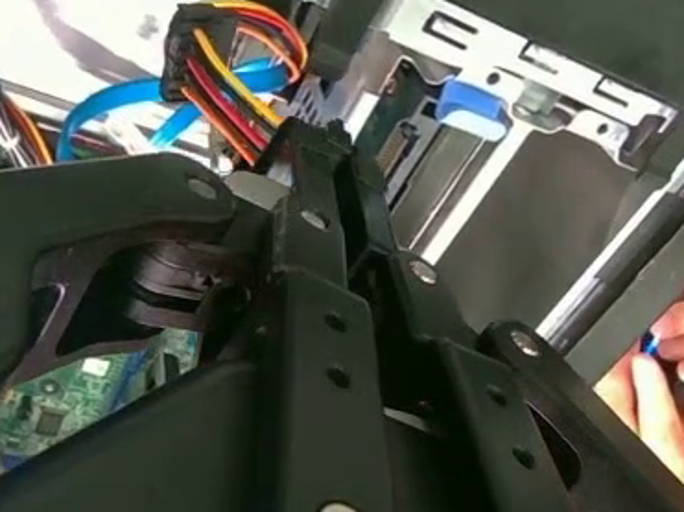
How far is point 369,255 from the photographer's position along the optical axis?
0.436 ft

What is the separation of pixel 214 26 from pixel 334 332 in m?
0.103

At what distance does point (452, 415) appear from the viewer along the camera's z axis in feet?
0.307

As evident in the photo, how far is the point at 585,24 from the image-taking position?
158 millimetres

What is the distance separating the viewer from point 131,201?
9.7 cm

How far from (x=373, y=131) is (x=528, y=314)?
8.2cm

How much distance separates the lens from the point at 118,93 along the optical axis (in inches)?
7.71

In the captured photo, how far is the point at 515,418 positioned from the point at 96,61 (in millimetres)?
279

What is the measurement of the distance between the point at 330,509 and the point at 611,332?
17.3 cm

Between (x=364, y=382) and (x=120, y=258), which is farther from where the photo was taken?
(x=120, y=258)

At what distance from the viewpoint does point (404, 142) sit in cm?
19.2

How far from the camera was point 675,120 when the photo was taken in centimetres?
18.6

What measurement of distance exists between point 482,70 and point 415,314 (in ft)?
0.275

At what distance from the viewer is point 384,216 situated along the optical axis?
0.466 ft

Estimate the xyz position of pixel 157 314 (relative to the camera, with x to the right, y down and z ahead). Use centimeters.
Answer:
(-2.7, 0.9, 10.7)

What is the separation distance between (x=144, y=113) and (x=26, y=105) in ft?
0.243

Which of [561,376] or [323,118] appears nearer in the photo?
[561,376]

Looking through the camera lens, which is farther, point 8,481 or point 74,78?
point 74,78

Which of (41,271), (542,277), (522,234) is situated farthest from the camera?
(522,234)

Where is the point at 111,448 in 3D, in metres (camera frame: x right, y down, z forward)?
(-0.022, 0.018, 0.068)

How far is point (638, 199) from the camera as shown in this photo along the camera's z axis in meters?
0.205

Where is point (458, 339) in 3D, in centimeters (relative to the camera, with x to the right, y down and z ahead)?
(1.7, 1.3, 11.4)

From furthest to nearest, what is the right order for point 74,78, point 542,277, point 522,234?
1. point 74,78
2. point 522,234
3. point 542,277
